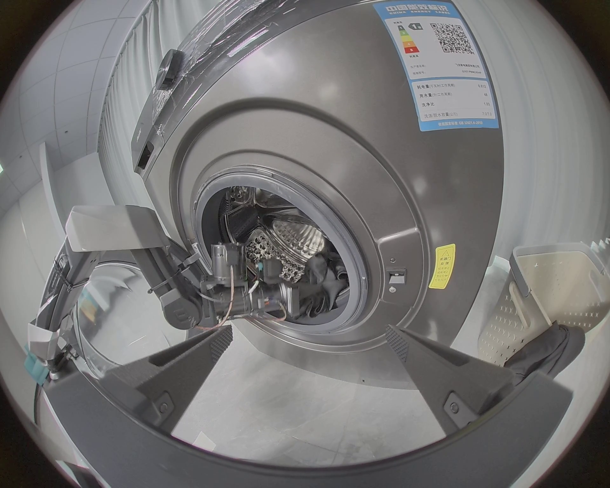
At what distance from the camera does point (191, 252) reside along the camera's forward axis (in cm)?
34.6

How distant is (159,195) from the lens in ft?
0.910

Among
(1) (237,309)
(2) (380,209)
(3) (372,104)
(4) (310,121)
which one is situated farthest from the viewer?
(1) (237,309)

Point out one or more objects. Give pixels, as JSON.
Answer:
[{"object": "dark cloth", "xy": [545, 348]}]

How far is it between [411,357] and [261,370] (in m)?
0.685

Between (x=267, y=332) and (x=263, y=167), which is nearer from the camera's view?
(x=263, y=167)

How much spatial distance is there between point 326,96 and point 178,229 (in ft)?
1.255

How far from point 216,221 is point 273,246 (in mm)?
320

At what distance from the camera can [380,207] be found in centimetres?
13.9

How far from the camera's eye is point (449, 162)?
9.0 centimetres

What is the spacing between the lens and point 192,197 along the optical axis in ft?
0.811

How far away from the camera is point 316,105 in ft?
0.350

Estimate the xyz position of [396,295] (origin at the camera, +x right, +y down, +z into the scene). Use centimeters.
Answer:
(11.2, 6.4, 18.1)

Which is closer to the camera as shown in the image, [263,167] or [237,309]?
[263,167]

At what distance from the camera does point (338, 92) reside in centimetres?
9.5

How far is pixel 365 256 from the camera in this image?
0.570 feet

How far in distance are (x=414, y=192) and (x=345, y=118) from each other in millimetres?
80

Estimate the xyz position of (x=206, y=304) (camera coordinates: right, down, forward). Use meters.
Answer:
(-0.152, 0.094, 0.221)
